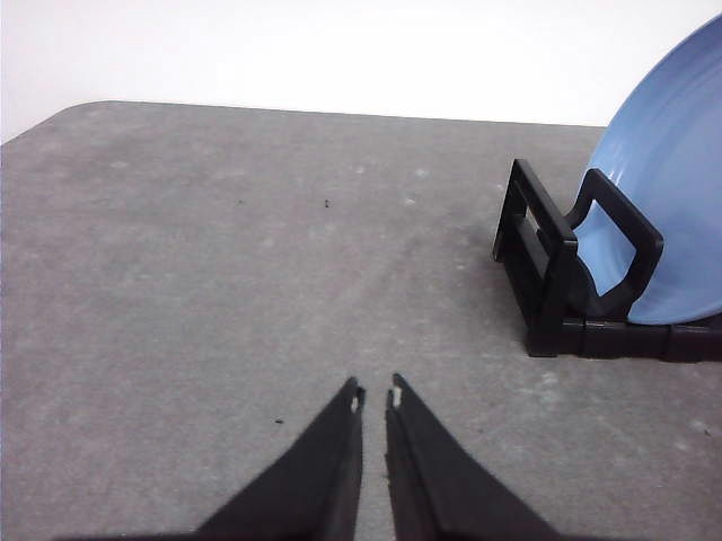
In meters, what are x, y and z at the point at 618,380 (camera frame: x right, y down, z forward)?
(0.139, 0.063, 0.295)

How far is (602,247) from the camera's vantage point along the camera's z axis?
1.170 ft

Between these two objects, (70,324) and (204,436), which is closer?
(204,436)

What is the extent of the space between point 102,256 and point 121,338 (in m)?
0.101

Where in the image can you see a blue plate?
(676, 214)

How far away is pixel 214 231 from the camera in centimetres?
41.1

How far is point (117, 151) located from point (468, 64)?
435mm

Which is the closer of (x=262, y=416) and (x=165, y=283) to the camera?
(x=262, y=416)

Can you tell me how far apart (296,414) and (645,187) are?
0.291 m

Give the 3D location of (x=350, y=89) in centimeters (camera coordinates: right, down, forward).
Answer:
(-3.4, -24.1, 68.5)

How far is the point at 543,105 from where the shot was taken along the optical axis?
0.696 metres

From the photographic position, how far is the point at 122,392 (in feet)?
0.875

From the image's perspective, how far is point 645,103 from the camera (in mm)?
374

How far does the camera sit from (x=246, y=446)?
24.2cm

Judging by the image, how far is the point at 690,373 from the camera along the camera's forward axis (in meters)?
0.303

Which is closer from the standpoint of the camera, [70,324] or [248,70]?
[70,324]

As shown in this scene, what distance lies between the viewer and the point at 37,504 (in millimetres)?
213

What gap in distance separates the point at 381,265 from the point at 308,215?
9.7 cm
